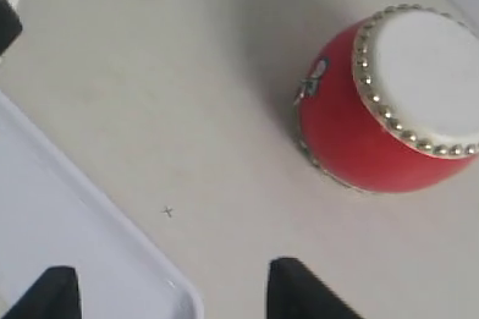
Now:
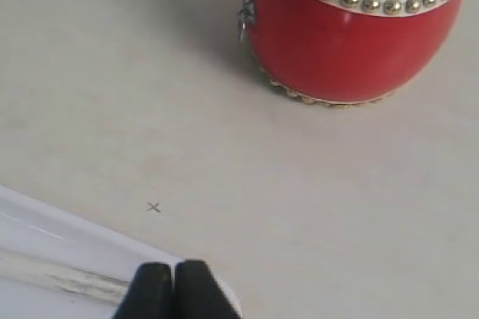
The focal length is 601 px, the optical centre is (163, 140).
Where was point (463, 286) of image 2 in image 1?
out of view
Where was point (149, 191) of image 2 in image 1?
[170, 196]
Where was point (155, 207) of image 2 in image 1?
[169, 211]
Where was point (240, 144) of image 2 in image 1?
[255, 185]
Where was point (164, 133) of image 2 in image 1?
[199, 151]
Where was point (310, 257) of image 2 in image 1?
hidden
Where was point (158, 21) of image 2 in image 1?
[231, 45]
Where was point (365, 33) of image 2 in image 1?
[394, 152]
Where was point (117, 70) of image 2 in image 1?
[182, 78]
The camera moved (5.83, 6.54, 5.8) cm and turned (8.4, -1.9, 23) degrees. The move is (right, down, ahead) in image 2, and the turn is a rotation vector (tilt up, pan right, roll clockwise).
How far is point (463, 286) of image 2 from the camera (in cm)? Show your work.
In image 1: out of view, so can't triangulate
Depth by eye ≈ 35.5 cm
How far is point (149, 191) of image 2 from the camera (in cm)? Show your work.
In image 1: (170, 196)
Lens distortion: small
Without the rotation = (170, 196) rotated by (-8.4, 1.9, -23) degrees = (230, 273)
Disparity in y = 273 − 191 = 82 px
Pixels from centre = 273 − 140 = 133 px
Depth = (focal length × move down − pixels from centre × move ahead) / disparity = (601 × 6.54 − 133 × 5.8) / 82 = (3930.54 − 771.4) / 82 = 3159.14 / 82 = 38.5 cm
